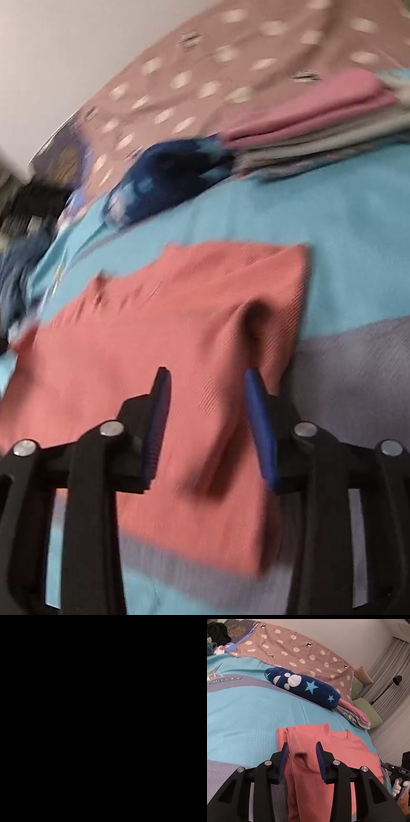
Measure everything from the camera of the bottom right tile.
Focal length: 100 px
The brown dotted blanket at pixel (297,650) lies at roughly 811 millimetres from the camera.
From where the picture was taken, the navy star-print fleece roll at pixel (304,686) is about 384 millimetres away.
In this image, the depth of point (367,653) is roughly 1095 millimetres.
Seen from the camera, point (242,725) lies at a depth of 154 millimetres.
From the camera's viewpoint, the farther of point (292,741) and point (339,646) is point (339,646).
